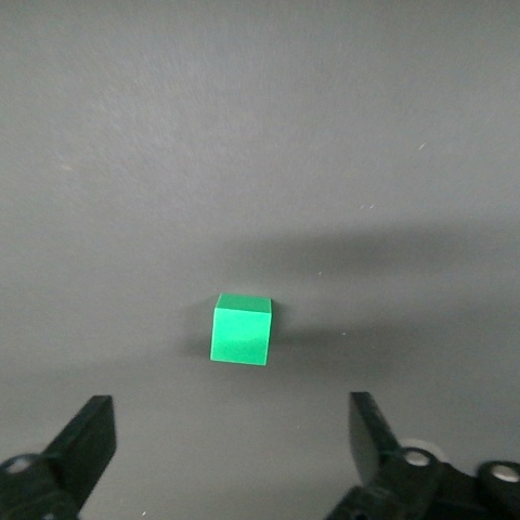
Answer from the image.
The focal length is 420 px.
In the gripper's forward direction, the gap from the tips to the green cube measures 95 millimetres.
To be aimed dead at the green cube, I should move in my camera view up.
